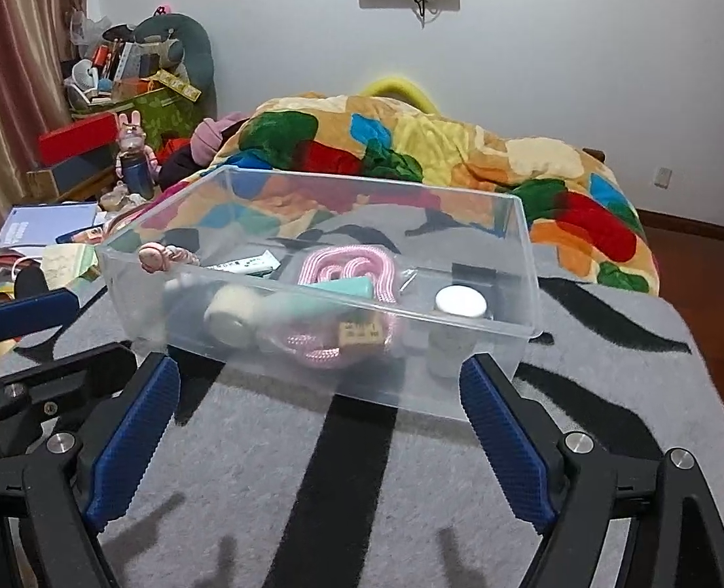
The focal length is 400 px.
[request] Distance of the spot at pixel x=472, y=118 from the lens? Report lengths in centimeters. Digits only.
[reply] 159.0
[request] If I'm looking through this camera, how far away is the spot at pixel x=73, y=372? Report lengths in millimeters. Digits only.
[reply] 110
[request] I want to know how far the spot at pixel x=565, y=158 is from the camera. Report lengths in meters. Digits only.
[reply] 0.747
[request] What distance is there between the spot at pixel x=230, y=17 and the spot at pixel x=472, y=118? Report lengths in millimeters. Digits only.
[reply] 1206
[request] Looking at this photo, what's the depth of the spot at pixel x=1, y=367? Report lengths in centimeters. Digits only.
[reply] 21.7
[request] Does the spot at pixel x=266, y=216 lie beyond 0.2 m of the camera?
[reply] yes
